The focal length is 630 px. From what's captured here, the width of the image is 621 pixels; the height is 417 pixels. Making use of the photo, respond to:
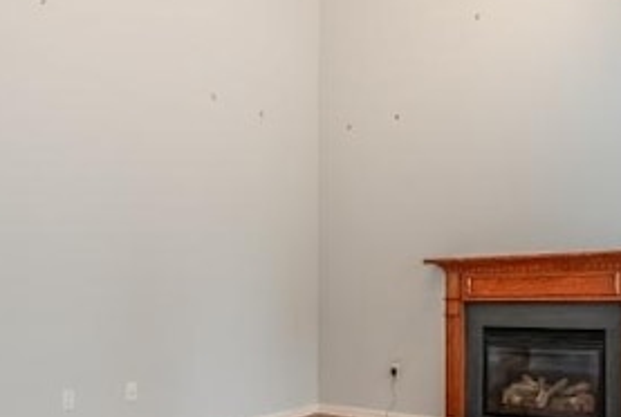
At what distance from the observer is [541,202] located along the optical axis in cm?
436

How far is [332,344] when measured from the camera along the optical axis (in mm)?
5272

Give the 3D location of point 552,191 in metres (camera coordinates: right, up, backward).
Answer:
(1.70, 0.11, -4.32)

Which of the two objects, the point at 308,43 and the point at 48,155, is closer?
the point at 48,155

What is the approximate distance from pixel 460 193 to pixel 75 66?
2.67 m

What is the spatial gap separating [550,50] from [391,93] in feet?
4.29

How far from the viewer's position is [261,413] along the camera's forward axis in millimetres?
4784

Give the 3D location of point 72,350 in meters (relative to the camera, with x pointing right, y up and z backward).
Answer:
(-1.33, -0.83, -3.72)

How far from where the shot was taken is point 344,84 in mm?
5579

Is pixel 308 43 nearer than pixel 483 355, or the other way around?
pixel 483 355

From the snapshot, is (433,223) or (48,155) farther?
(433,223)

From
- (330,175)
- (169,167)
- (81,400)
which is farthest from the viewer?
(330,175)

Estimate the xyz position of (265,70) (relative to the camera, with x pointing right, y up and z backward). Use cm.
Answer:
(-31, 103, -524)

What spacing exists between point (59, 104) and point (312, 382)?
9.36 ft

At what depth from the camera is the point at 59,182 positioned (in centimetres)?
378

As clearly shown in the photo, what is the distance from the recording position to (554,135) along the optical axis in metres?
4.37

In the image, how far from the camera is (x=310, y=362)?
5.28 meters

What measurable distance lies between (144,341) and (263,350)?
3.54 feet

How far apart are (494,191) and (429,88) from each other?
3.30ft

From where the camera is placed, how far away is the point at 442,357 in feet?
15.2

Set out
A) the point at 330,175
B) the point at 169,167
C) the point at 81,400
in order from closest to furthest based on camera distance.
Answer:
the point at 81,400 → the point at 169,167 → the point at 330,175

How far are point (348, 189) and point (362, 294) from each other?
0.90m

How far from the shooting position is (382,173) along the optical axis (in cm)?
523
